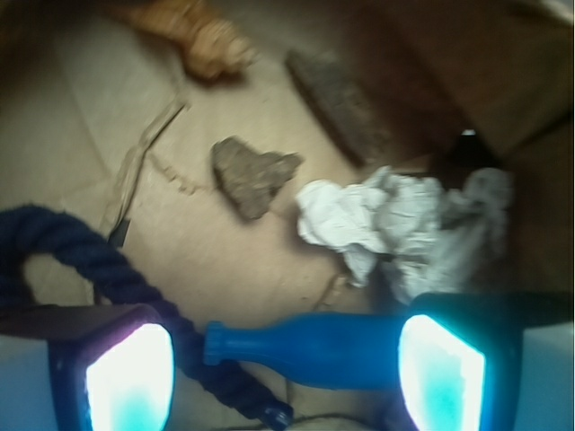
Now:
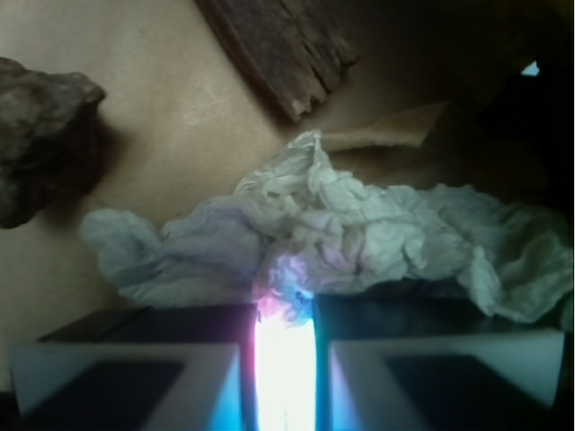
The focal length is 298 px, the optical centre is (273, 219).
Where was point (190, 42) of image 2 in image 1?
[311, 131]
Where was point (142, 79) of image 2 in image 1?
[291, 149]
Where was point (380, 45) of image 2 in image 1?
[398, 128]
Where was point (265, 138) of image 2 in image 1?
[349, 174]
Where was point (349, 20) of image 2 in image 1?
[383, 119]
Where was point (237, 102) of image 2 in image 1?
[335, 158]
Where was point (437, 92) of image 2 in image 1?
[426, 148]
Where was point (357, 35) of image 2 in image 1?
[387, 125]
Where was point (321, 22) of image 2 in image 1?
[375, 124]
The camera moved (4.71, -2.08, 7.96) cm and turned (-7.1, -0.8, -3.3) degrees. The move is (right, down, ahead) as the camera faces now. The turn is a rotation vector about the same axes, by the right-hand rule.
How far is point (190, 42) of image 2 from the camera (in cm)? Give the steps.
Match in image 1: (311, 131)
Lens distortion: too large to triangulate
Estimated depth ≈ 7.3 cm
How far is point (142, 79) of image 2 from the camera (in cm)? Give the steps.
Match in image 1: (291, 149)
Lens distortion: small
Corrected for the turn = (291, 149) rotated by (7.1, 0.8, 3.3) degrees = (301, 110)
Shift in x = 301 - 142 = 159 px
Pixels from centre = 301 - 273 = 28 px
Depth = (focal length · move right - pixels from centre · move ahead) / shift = (298 · 4.71 - 28 · 7.96) / 159 = (1403.58 - 222.88) / 159 = 1180.7 / 159 = 7.4 cm
